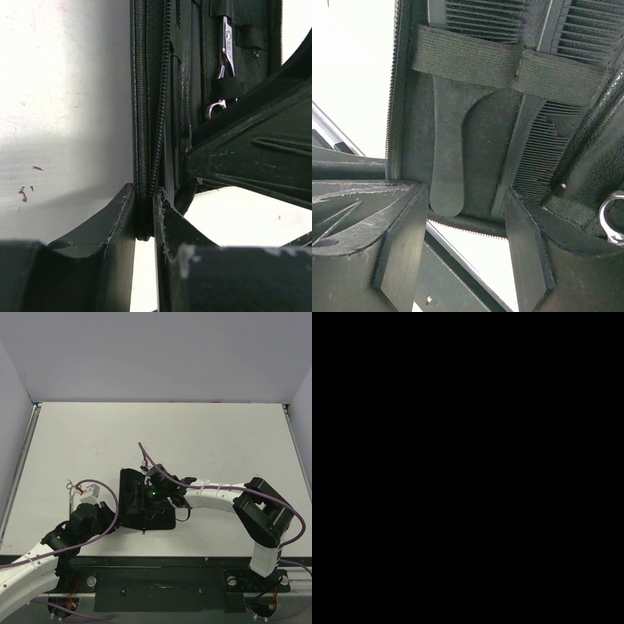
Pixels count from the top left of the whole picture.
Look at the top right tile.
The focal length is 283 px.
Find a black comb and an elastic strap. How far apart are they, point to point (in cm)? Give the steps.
Black comb: pixel (447, 163), depth: about 15.8 cm
Elastic strap: pixel (477, 61), depth: about 12.3 cm
Offset across the image: about 4.8 cm
Depth offset = 15.8 - 12.3 = 3.5 cm
Straight-line distance = sqrt(offset across the image^2 + depth offset^2) = sqrt(4.8^2 + 3.5^2) = 5.9 cm
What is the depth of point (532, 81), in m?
0.125
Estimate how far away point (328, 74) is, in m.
0.320
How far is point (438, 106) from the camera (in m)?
0.138
